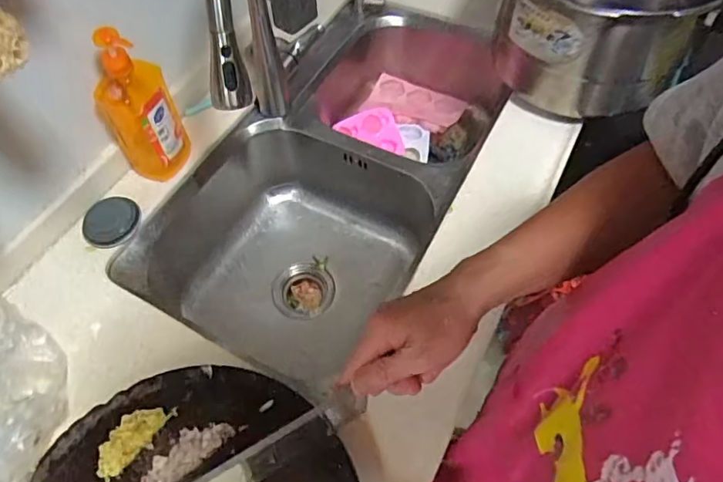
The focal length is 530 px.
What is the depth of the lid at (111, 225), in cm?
78.9
